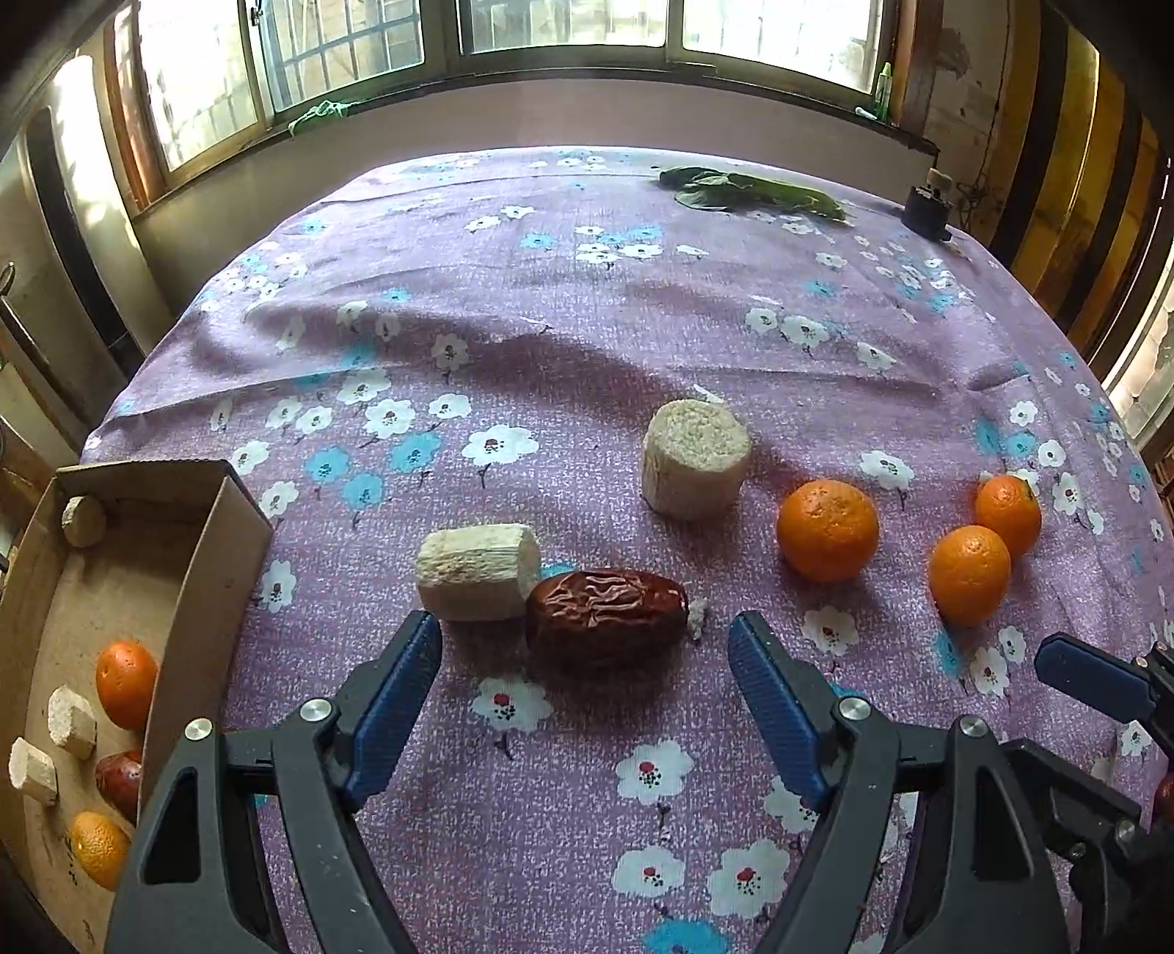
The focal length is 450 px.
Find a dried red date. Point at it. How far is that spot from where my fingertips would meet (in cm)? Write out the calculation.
Where the fingertips would meet: at (585, 612), depth ≈ 13.1 cm
Dried red date: at (585, 617), depth ≈ 10.8 cm
Ahead = object depth − fingertip depth = 10.8 − 13.1 = -2.3 cm
Right of the fingertips ≈ 0.0 cm
Down from the fingertips ≈ -0.5 cm
Total distance = √(ahead² + right² + down²) = √((-2.3)² + 0.0² + (-0.5)²) = 2.4 cm
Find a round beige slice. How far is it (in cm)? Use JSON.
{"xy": [695, 465], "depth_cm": 12.9}
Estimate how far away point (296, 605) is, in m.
0.134
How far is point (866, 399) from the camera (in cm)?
18.6
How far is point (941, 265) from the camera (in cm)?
29.8
